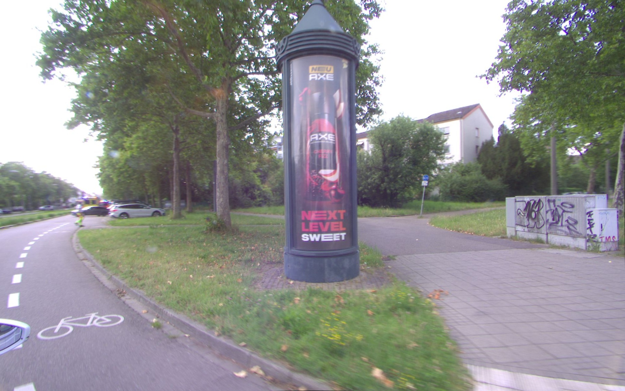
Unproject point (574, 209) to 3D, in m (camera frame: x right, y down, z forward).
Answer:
(7.22, 0.22, 8.82)

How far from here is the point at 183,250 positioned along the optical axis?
8.99 meters

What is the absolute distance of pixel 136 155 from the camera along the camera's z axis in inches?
1180

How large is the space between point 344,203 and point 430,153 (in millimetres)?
27279

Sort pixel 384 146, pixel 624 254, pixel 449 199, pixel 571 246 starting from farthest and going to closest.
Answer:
pixel 449 199 → pixel 384 146 → pixel 571 246 → pixel 624 254

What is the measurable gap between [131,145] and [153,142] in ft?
10.6

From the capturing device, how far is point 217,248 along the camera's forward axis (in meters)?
9.29

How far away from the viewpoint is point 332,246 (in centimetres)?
582

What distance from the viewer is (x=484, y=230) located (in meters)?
12.9

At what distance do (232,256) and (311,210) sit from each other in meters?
3.11

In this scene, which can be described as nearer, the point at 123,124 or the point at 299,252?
the point at 299,252

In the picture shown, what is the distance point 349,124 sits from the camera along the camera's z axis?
19.7 feet

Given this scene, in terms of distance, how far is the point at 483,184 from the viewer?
39597 mm

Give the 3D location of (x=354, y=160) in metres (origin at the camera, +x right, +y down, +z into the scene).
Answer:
(0.79, -0.76, 6.13)

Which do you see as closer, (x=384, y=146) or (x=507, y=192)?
(x=384, y=146)

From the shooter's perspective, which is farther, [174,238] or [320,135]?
[174,238]

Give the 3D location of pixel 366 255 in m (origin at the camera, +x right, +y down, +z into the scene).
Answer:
(1.48, 1.42, 8.79)

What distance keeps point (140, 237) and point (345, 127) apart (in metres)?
9.51

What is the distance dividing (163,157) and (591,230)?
34.0 meters

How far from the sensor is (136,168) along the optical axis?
3290cm

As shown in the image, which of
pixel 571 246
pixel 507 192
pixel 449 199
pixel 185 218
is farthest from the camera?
pixel 507 192

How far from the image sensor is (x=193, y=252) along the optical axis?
861cm

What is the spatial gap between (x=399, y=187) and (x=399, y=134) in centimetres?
459
